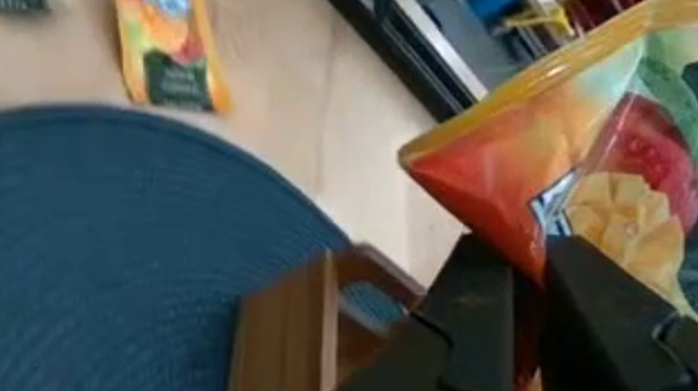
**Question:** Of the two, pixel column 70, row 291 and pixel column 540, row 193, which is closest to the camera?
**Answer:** pixel column 540, row 193

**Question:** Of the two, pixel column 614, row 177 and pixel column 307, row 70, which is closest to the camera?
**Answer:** pixel column 614, row 177

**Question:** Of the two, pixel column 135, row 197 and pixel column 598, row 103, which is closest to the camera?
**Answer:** pixel column 598, row 103

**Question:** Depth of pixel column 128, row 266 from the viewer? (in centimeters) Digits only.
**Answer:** 28.8

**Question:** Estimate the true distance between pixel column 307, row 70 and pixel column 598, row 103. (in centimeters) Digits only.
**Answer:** 39.6

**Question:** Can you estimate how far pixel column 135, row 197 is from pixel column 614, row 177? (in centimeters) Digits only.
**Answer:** 23.8

